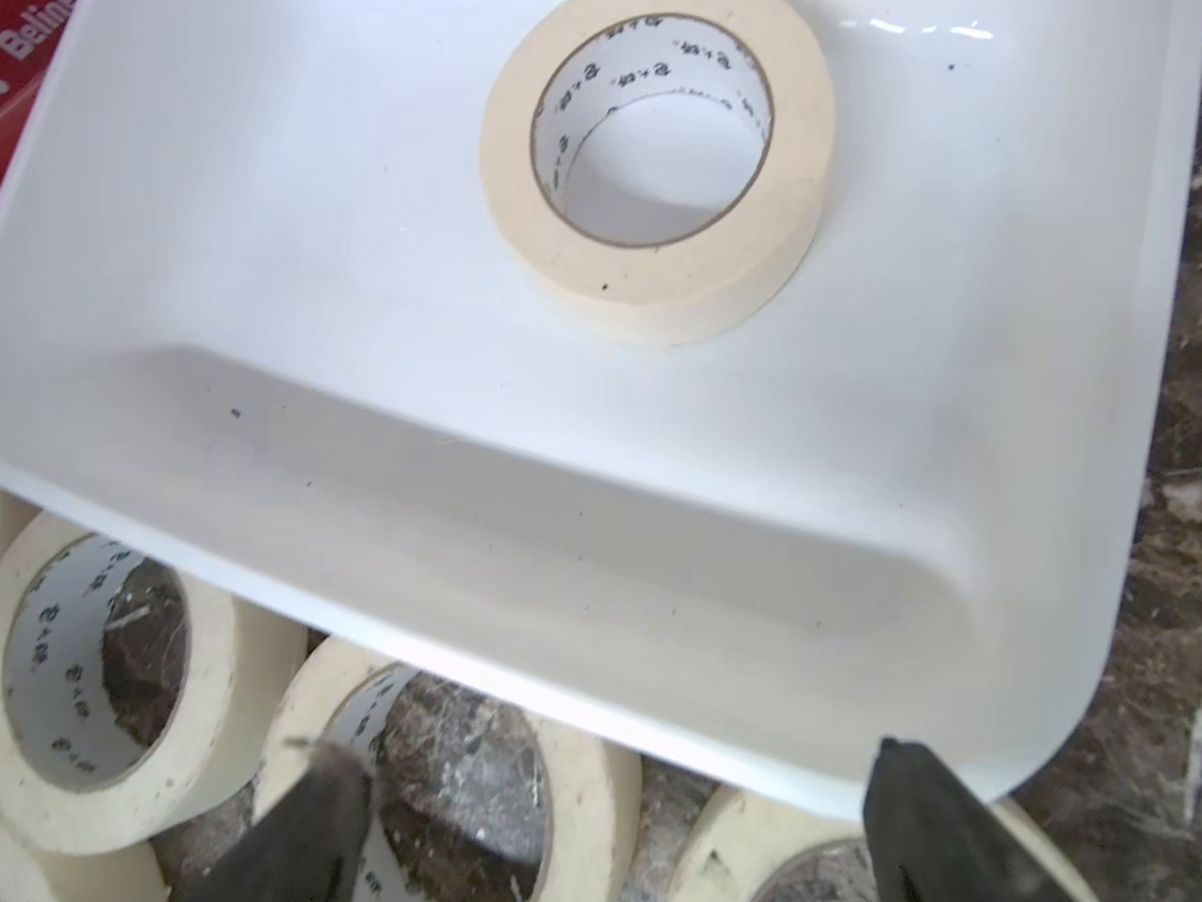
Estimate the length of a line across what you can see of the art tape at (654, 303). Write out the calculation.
Physical size ≈ 11.4 cm
Edges: (535, 274), (804, 19)
Apparent size = √((804 − 535)² + (274 − 19)²) = 371 px
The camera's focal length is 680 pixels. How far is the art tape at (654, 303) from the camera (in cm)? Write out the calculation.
Depth = focal length × physical size ÷ apparent size = 680 × 11.4 ÷ 371 = 20.9 cm
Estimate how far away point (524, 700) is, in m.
0.163
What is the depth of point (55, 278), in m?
0.253
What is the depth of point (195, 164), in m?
0.292
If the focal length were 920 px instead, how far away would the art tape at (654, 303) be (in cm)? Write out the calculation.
Depth = focal length × physical size ÷ apparent size = 920 × 11.4 ÷ 371 = 28.3 cm
